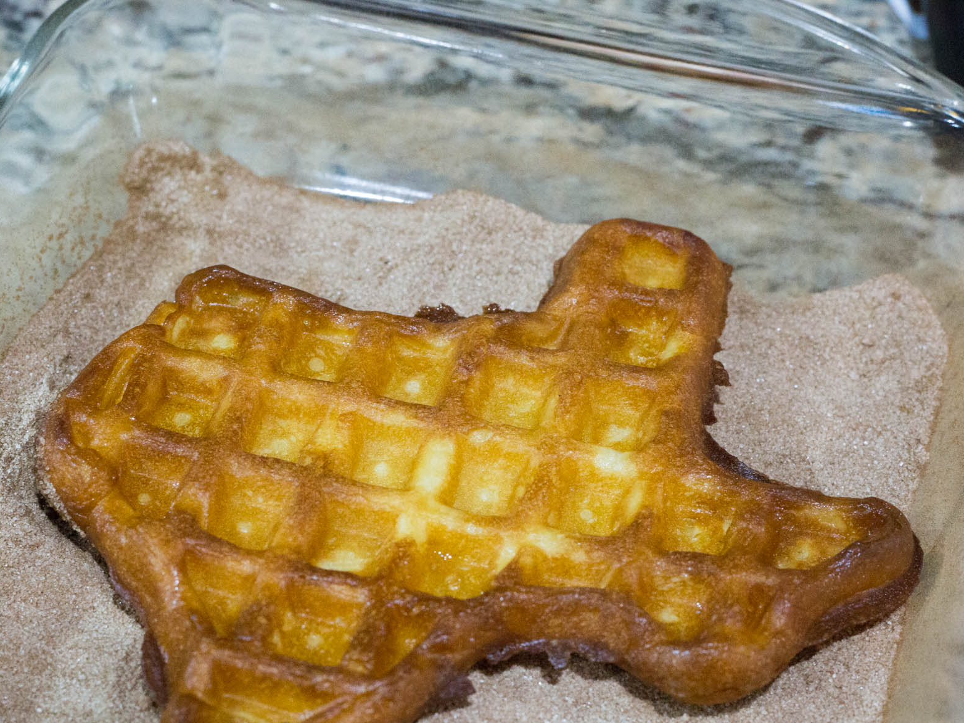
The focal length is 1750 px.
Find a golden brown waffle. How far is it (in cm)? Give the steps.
Position in the image: (438, 508)
Opposite edges: (76, 522), (890, 508)
Apparent span = sqrt((890 - 76)^2 + (522 - 508)^2) = 814 px
Actual span ≈ 14.5 cm
Depth = focal length * actual span / apparent span = 1750 * 14.5 / 814 = 31.2 cm
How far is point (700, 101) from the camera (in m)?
0.378
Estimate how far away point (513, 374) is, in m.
0.333
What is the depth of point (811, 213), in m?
0.379
